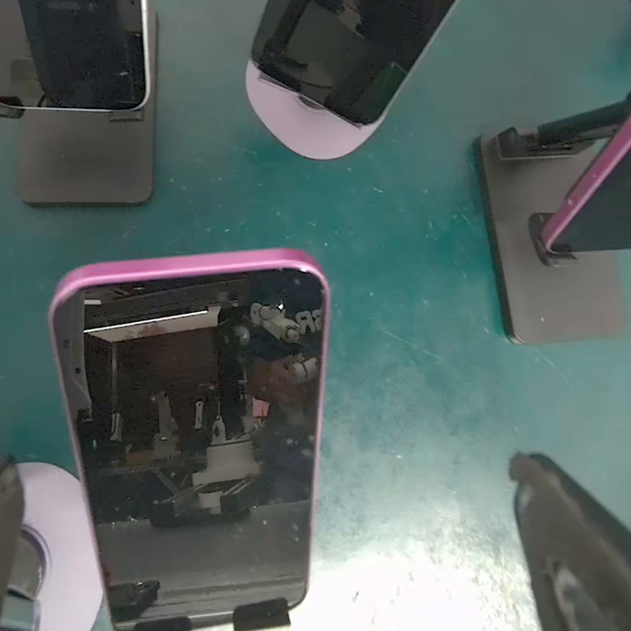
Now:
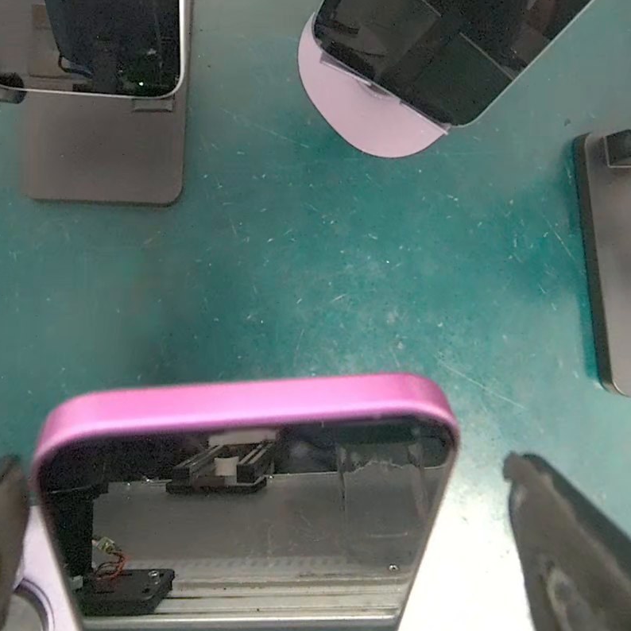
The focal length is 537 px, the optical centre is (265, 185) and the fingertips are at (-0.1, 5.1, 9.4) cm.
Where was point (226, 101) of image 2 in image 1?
[187, 118]
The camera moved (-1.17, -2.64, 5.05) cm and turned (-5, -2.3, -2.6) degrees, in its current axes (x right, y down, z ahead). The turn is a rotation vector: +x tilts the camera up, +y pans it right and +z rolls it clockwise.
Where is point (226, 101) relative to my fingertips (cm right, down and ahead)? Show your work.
In image 1: (187, 118)
Lens distortion: small
Corrected for the turn = (187, 118) rotated by (5, 2.3, 2.6) degrees = (212, 67)
Parallax in y = 67 - 101 = -34 px
Pixels from centre = 67 - 185 = -118 px
Depth = (focal length * move down - pixels from centre * move ahead) / parallax = (537 * (-2.64) - (-118) * 5.05) / (-34) = (-1417.68 - (-595.9)) / (-34) = -821.78 / (-34) = 24.2 cm
Right of the camera: about -1.8 cm
Down from the camera: about -3.6 cm
Offset = (right, down, depth) - fingertips = (-1.8, -3.6, 24.2) - (-0.1, 5.1, 9.4) = (-1.7, -8.7, 14.8) cm
Between the fingers? no
